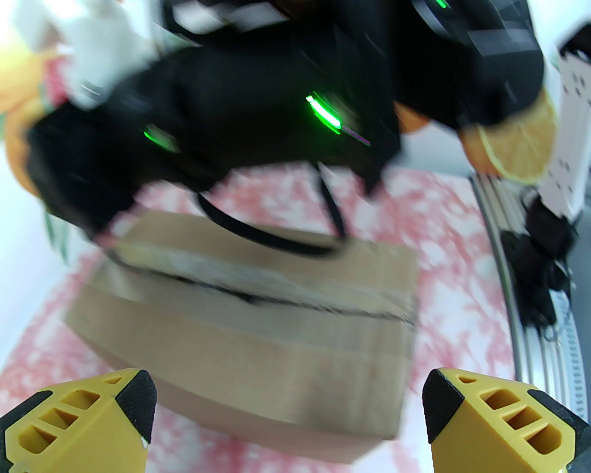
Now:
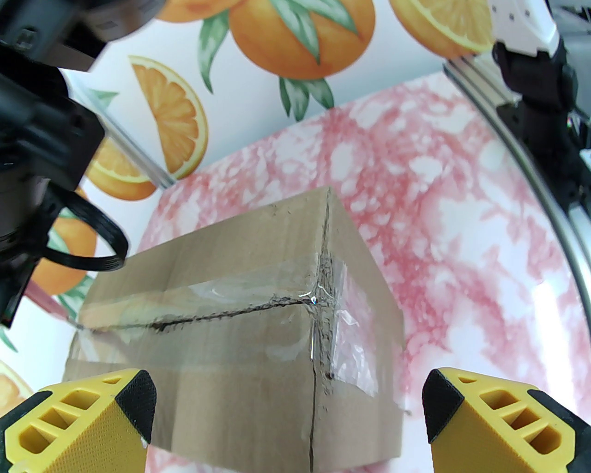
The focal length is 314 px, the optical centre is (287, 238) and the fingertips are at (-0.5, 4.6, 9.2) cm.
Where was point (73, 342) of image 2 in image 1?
[100, 272]
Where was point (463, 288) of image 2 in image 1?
[437, 352]
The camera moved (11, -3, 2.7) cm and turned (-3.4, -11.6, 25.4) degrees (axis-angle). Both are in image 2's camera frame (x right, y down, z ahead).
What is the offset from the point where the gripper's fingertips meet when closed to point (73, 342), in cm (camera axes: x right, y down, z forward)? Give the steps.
In image 1: (100, 272)
Lens distortion: too large to triangulate
Depth by eye ≈ 21.0 cm
Right of the camera ≈ -18.8 cm
Down from the camera ≈ 9.2 cm
Offset = (right, down, depth) − fingertips = (-18.8, 9.2, 21.0) − (-0.5, 4.6, 9.2) = (-18.3, 4.6, 11.8) cm
If I closed now, would that point be between the fingertips? no
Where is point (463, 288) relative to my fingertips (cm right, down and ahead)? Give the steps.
In image 1: (437, 352)
Lens distortion: too large to triangulate
Depth by eye ≈ 24.2 cm
Right of the camera ≈ 15.7 cm
Down from the camera ≈ 4.5 cm
Offset = (right, down, depth) − fingertips = (15.7, 4.5, 24.2) − (-0.5, 4.6, 9.2) = (16.2, -0.1, 15.0) cm
If I closed now, would that point be between the fingertips? no
